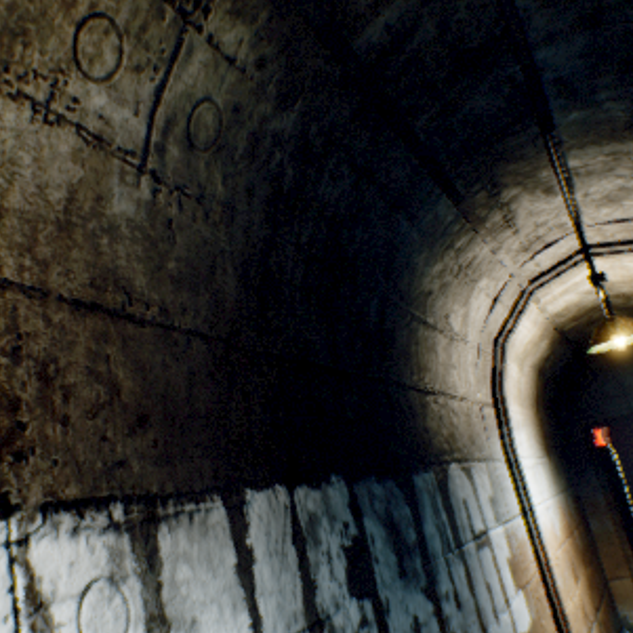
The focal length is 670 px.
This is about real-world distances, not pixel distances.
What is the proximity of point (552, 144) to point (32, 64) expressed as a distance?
210 cm

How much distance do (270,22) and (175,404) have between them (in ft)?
2.91

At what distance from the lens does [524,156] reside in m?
2.87

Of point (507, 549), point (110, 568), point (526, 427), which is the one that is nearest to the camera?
point (110, 568)

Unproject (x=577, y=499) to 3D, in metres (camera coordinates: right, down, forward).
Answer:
(2.65, 1.89, 7.06)

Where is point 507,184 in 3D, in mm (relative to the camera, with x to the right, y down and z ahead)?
(836, -584, 3051)

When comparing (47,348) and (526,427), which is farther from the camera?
(526,427)

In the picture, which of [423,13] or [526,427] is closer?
[423,13]

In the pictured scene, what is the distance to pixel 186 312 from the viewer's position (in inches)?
57.0

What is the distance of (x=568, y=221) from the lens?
3.80 meters

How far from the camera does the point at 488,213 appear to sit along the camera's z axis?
3191 mm

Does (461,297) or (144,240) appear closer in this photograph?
(144,240)

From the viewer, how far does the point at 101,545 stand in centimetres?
105

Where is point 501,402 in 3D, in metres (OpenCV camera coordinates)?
(1.18, 0.56, 4.42)

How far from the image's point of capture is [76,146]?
119 cm

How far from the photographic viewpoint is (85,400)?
1111mm

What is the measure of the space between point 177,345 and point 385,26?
1.04 meters

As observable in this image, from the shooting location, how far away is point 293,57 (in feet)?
5.44

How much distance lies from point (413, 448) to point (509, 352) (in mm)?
2551

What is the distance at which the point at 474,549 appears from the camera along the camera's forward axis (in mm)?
2985

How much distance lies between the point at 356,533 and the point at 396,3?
144 centimetres

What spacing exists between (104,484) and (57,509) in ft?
0.36

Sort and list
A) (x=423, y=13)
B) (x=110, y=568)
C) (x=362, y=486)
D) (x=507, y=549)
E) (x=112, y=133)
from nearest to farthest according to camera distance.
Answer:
(x=110, y=568) < (x=112, y=133) < (x=423, y=13) < (x=362, y=486) < (x=507, y=549)
